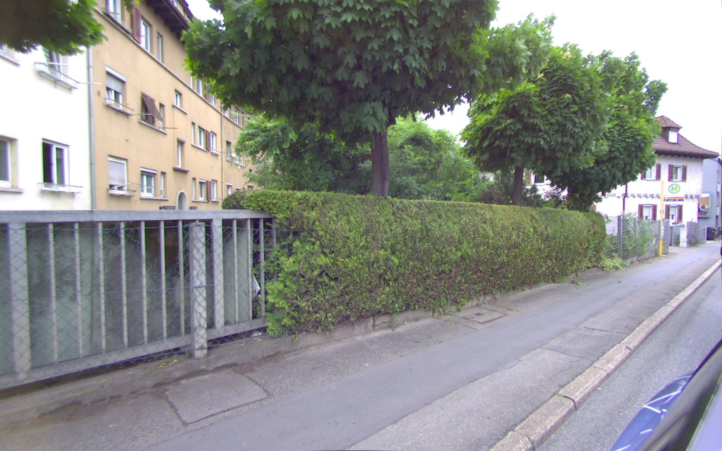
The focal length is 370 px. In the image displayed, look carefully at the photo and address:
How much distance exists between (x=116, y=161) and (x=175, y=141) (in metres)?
4.88

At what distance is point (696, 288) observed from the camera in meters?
8.59

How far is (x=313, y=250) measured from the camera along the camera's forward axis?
374 cm

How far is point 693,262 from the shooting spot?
14126 mm

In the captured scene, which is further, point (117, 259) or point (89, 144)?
point (89, 144)

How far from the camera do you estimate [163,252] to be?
3.11 m

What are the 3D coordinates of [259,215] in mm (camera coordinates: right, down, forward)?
(-923, -56, 3565)

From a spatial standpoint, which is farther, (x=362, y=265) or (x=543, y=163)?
(x=543, y=163)

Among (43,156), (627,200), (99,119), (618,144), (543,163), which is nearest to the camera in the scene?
(543,163)

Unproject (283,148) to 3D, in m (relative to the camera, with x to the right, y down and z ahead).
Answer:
(-2.53, -2.46, 13.07)

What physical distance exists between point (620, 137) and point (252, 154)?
10752mm

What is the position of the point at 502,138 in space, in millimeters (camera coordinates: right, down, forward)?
(2738, -1489, 6960)

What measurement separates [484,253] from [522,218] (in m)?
1.43

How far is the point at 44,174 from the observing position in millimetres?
11216

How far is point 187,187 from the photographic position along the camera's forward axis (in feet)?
64.5

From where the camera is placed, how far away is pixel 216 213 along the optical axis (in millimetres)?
3276

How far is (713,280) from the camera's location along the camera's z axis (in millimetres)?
10377

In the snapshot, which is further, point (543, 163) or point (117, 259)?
point (543, 163)

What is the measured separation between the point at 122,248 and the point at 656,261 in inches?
682

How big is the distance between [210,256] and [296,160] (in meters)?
9.60

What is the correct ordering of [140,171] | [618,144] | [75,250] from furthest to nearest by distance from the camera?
1. [140,171]
2. [618,144]
3. [75,250]

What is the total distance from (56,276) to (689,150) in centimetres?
3628

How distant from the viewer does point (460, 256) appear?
5.40 metres
